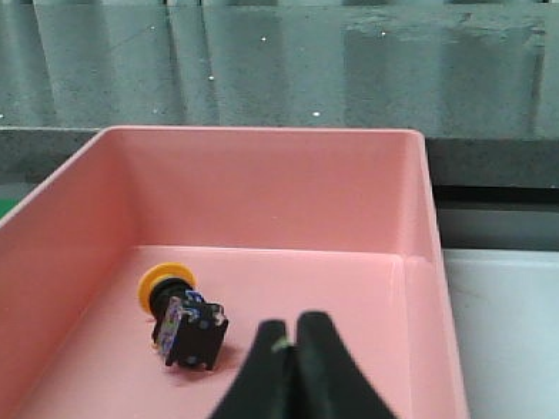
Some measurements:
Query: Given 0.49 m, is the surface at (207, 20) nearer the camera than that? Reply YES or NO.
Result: NO
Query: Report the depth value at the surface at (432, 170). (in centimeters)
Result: 52.8 cm
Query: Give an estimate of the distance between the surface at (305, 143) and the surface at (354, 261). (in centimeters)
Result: 9.9 cm
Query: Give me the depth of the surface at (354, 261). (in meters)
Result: 0.539 m
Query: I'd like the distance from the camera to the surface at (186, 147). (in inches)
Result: 21.0 in
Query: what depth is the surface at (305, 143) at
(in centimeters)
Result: 52.0 cm
